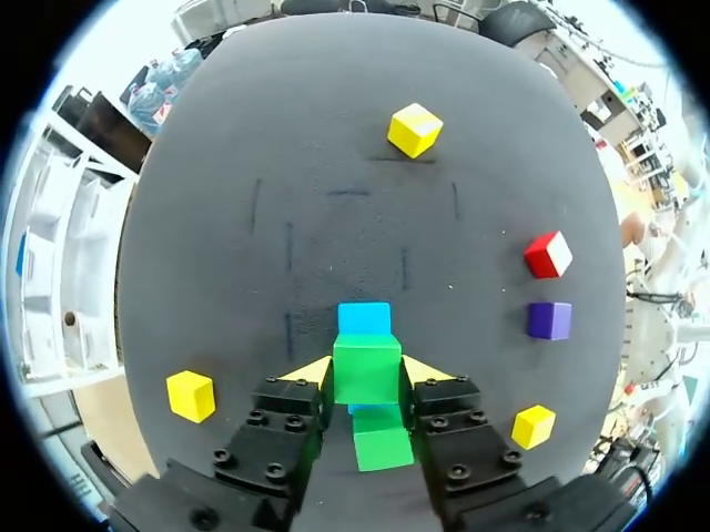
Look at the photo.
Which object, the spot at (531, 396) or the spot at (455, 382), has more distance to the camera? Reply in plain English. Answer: I think the spot at (531, 396).
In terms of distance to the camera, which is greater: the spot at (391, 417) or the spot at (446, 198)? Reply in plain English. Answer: The spot at (446, 198), it's more distant.
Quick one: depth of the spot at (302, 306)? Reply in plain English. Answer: About 6.3 in.
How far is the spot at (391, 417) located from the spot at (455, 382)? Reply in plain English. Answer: Roughly 2.2 in in a straight line.
